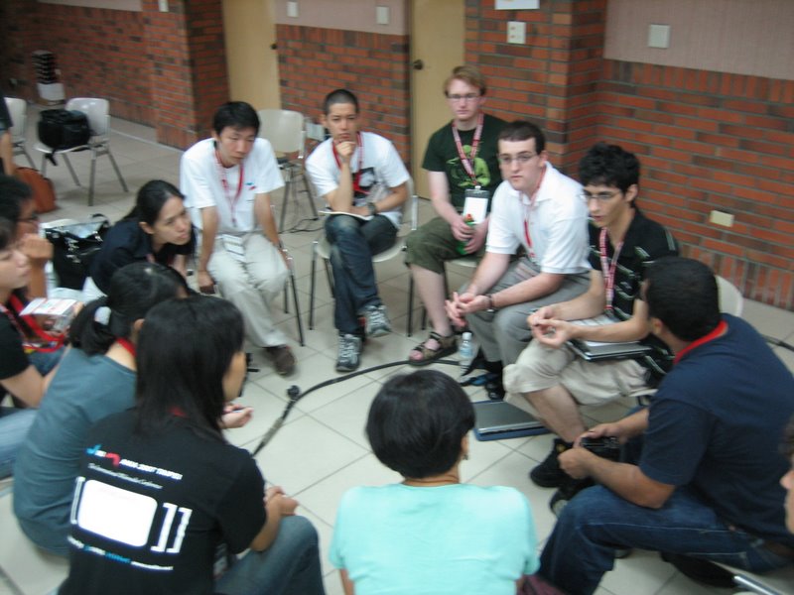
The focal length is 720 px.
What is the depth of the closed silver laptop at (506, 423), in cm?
293.4
